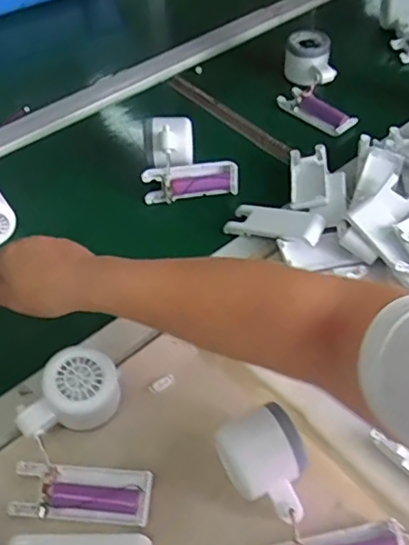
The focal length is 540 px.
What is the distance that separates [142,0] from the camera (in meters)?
1.109

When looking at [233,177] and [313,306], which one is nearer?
[313,306]

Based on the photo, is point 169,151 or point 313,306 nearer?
point 313,306

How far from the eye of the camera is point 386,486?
40.9cm

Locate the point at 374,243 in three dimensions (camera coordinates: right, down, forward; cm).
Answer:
(16.4, -2.8, 52.2)

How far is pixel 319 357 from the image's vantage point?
0.331m

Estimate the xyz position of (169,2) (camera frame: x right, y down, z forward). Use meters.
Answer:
(-0.070, -0.542, 1.121)

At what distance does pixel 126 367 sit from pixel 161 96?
0.441 m

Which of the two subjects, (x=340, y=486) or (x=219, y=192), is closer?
(x=340, y=486)

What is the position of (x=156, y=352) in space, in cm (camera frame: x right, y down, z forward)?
(-4.3, 7.3, 49.3)

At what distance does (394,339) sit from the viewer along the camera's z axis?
0.932ft

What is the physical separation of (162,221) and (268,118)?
24.3cm

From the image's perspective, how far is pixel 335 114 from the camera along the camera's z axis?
0.692m

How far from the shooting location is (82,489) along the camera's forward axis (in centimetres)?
40.8

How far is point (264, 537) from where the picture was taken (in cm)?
38.7

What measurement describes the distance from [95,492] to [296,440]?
0.158 meters

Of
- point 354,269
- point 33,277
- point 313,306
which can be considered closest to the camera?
point 313,306

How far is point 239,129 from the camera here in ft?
2.327

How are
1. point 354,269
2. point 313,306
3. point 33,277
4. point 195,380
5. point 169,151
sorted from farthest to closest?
1. point 169,151
2. point 354,269
3. point 195,380
4. point 33,277
5. point 313,306

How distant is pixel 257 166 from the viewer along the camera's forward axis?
0.697 m

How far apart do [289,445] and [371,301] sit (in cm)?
13.5

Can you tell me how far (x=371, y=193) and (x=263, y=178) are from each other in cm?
16.8

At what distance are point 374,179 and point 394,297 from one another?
0.293 metres
